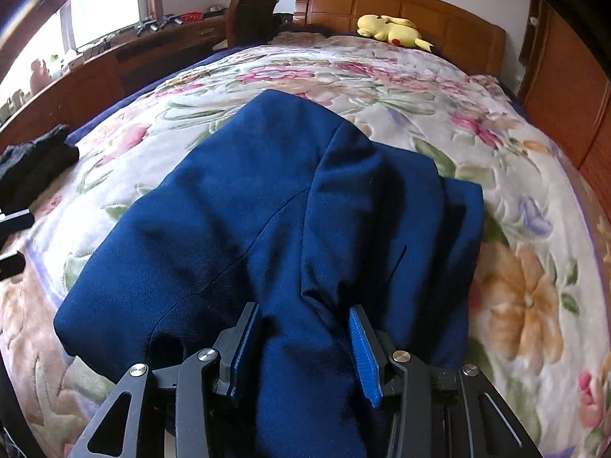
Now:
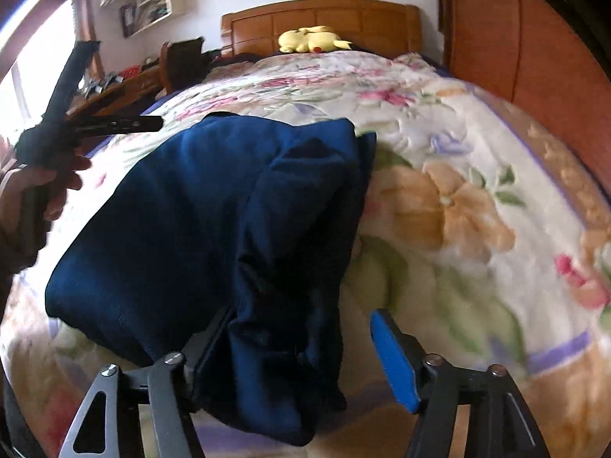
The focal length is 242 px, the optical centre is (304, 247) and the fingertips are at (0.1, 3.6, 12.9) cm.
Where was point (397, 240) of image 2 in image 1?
[490, 345]
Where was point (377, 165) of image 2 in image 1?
[484, 237]
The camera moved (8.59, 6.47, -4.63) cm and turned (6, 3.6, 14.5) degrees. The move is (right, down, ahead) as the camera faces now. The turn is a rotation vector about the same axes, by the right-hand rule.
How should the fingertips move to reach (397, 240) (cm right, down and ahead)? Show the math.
Same point in image 1: (490, 345)
Lens distortion: too large to triangulate
Depth by eye ≈ 19.5 cm
Right of the camera ≈ 7.9 cm
Down from the camera ≈ -0.6 cm
From the fingertips = (right, down, depth) - fingertips = (7.9, -0.6, 19.5) - (0.1, 3.6, 12.9) = (7.8, -4.2, 6.6) cm
Between the fingers? no
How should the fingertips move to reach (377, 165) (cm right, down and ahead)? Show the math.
Same point in image 1: (484, 237)
Lens distortion: too large to triangulate
Depth by eye ≈ 27.1 cm
Right of the camera ≈ 8.8 cm
Down from the camera ≈ -10.0 cm
From the fingertips = (right, down, depth) - fingertips = (8.8, -10.0, 27.1) - (0.1, 3.6, 12.9) = (8.7, -13.6, 14.2) cm
Between the fingers? no
